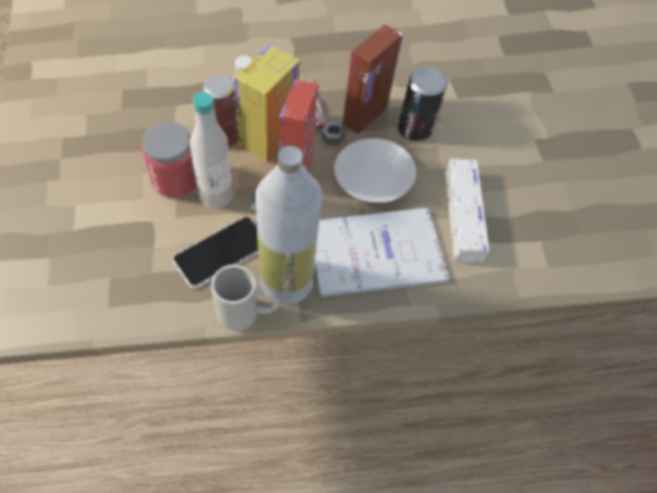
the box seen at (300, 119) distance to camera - 98.6 cm
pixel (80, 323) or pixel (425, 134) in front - pixel (80, 323)
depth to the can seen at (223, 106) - 108.7 cm
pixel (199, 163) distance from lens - 100.8 cm
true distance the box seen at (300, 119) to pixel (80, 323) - 47.9 cm
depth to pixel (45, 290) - 99.1 cm
